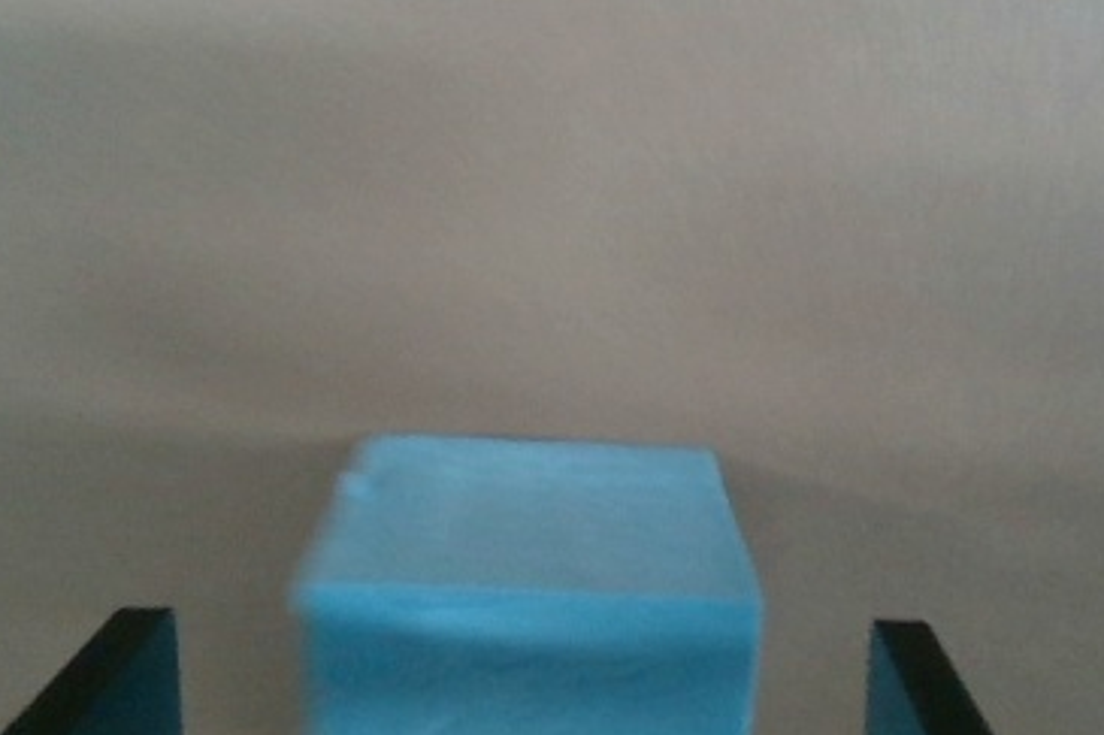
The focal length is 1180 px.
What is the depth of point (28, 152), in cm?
19.3
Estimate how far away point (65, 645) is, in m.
0.208
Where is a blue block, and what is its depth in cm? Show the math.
Position in the image: (533, 612)
Endpoints: (310, 697), (751, 697)
Apparent size = 751 - 310 = 441 px
Real size ≈ 5.7 cm
Depth = focal length * real size / apparent size = 1180 * 5.7 / 441 = 15.3 cm
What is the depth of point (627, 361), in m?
0.203
